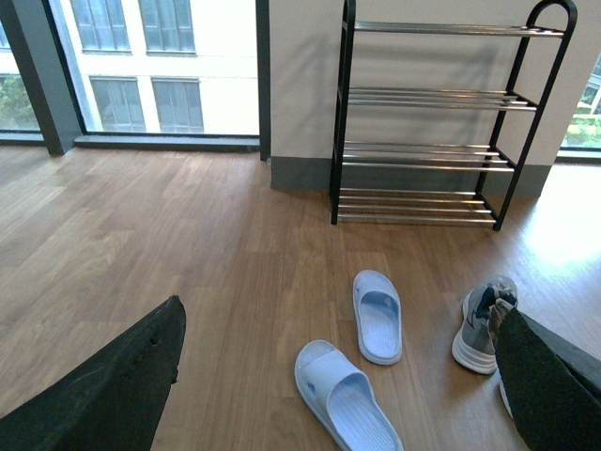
1. Which has the larger distance to the camera, the surface at (x=27, y=311) or the surface at (x=161, y=190)?
the surface at (x=161, y=190)
2. What's the range from the camera to the surface at (x=135, y=307)?
approx. 0.788 m
3. I want to know how far the surface at (x=27, y=311) is from the surface at (x=161, y=190).
approx. 0.598 m
4. Report the depth value at the surface at (x=92, y=200).
approx. 1.218 m
5. So how far away from us is the surface at (x=308, y=84) in this picture?
approx. 1.097 m
6. i need the depth for the surface at (x=332, y=318)
approx. 0.782 m
